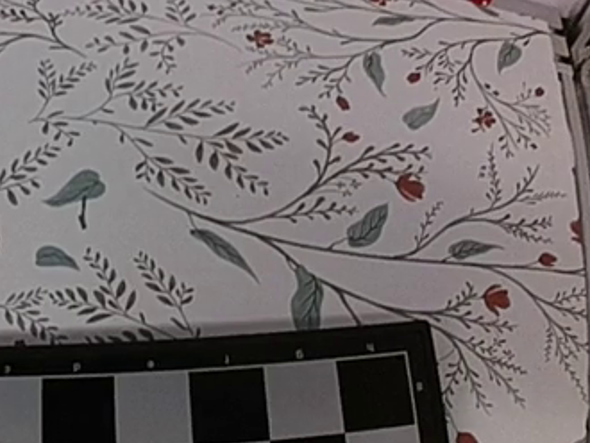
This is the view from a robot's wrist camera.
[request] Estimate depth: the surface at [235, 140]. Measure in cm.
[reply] 32.1 cm.
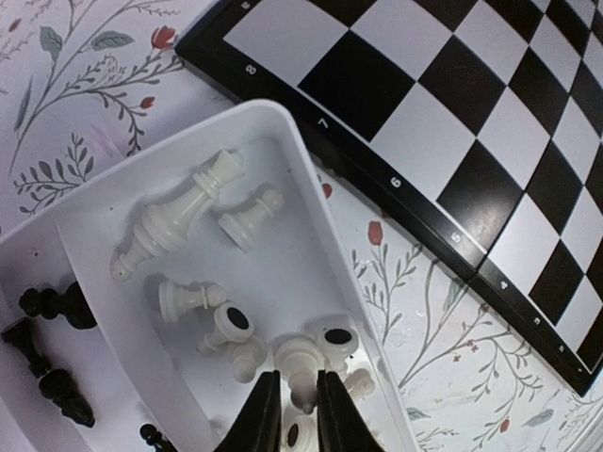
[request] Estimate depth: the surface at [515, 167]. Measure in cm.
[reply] 11.0 cm.
